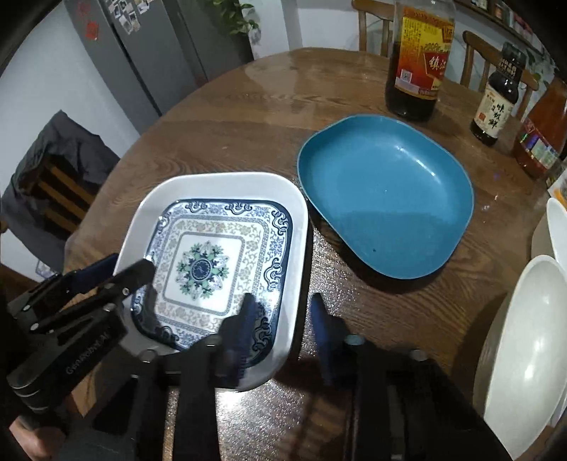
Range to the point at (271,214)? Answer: 6.0 in
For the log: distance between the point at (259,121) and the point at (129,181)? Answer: 6.7 in
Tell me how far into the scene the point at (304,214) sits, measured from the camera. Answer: 5.1 in
